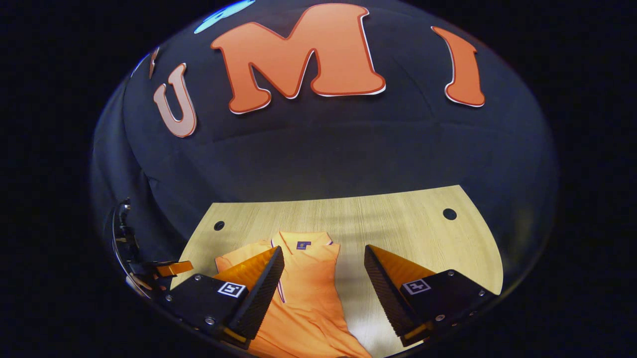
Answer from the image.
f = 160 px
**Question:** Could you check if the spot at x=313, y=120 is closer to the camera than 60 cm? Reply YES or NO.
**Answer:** YES

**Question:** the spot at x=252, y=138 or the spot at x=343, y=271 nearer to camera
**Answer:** the spot at x=343, y=271

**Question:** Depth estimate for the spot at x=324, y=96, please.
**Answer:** 29.4 cm

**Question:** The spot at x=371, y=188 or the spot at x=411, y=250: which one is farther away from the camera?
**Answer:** the spot at x=371, y=188

